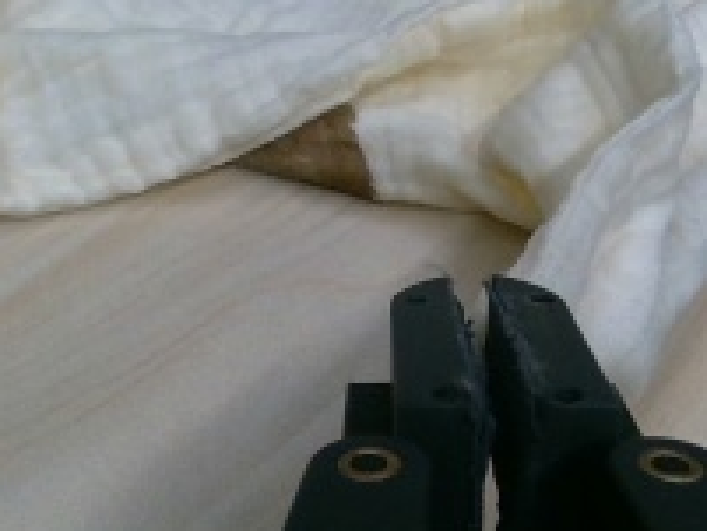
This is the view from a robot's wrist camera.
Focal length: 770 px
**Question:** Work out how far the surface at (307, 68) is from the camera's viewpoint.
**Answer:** 16.9 cm

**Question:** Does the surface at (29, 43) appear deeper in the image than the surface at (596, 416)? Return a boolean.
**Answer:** true

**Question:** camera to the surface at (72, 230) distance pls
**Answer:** 16.4 cm

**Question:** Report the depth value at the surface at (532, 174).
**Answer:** 15.6 cm

